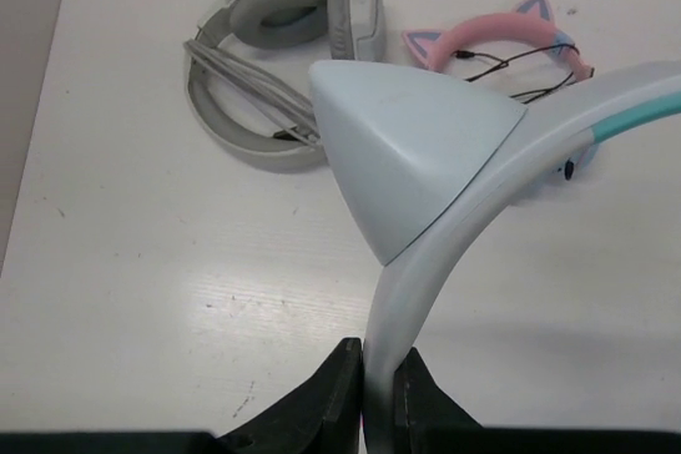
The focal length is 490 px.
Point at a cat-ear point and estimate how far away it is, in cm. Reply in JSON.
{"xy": [419, 40], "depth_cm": 51.8}
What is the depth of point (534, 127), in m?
0.114
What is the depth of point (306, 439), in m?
0.076
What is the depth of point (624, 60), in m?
0.559
